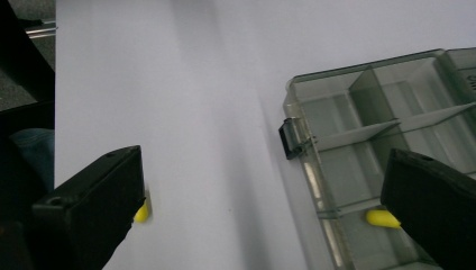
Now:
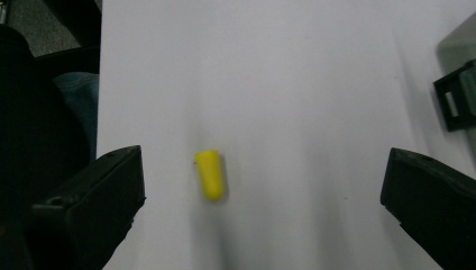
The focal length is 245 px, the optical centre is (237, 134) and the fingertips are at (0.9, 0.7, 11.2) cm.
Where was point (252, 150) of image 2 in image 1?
[168, 184]
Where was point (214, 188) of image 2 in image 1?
[142, 214]
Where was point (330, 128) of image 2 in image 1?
[221, 163]
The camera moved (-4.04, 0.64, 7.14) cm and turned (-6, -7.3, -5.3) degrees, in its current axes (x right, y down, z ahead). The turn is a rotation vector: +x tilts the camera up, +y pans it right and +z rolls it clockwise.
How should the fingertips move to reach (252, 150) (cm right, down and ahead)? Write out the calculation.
Same point in image 1: (168, 184)
Lens distortion: small
With the camera's turn undone = (168, 184) rotated by (6, 7.3, 5.3) degrees = (198, 152)
Disparity in x = 198 - 252 = -54 px
Pixels from centre = 198 - 237 = -39 px
Depth = (focal length · move right - pixels from centre · move ahead) / disparity = (245 · (-4.04) - (-39) · 7.14) / (-54) = (-989.8 - (-278.46)) / (-54) = -711.34 / (-54) = 13.2 cm
Right of the camera = (x - centre x) · depth / focal length = (252 - 237) · 13.2 / 245 = 0.8 cm
Down from the camera = (y - centre y) · depth / focal length = (150 - 134) · 13.2 / 245 = 0.9 cm
Offset = (right, down, depth) - fingertips = (0.8, 0.9, 13.2) - (0.9, 0.7, 11.2) = (-0.1, 0.2, 2.0) cm
Between the fingers? no
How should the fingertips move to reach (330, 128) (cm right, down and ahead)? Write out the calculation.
Same point in image 1: (221, 163)
Lens distortion: small
With the camera's turn undone = (221, 163) rotated by (6, 7.3, 5.3) degrees = (251, 137)
Disparity in x = 251 - 330 = -79 px
Pixels from centre = 251 - 237 = 14 px
Depth = (focal length · move right - pixels from centre · move ahead) / disparity = (245 · (-4.04) - 14 · 7.14) / (-79) = (-989.8 - 99.96) / (-79) = -1089.76 / (-79) = 13.8 cm
Right of the camera = (x - centre x) · depth / focal length = (330 - 237) · 13.8 / 245 = 5.2 cm
Down from the camera = (y - centre y) · depth / focal length = (128 - 134) · 13.8 / 245 = -0.3 cm
Offset = (right, down, depth) - fingertips = (5.2, -0.3, 13.8) - (0.9, 0.7, 11.2) = (4.3, -1.0, 2.6) cm
Between the fingers? no
